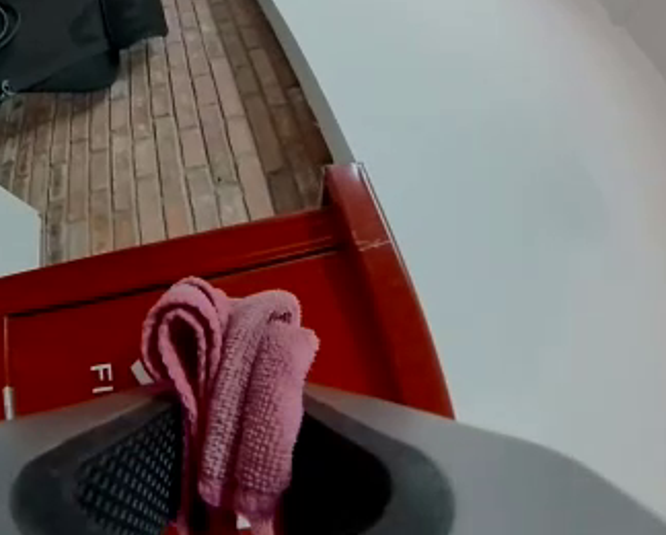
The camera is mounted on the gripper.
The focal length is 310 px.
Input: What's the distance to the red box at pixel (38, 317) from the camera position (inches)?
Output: Depth: 4.6 inches.
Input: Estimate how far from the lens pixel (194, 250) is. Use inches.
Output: Maybe 5.8 inches.
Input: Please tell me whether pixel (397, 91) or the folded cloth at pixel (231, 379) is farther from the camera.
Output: Pixel (397, 91), I'd say.
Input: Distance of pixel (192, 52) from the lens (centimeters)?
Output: Looks like 71.2 centimeters.
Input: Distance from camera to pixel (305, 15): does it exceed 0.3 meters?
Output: Yes.
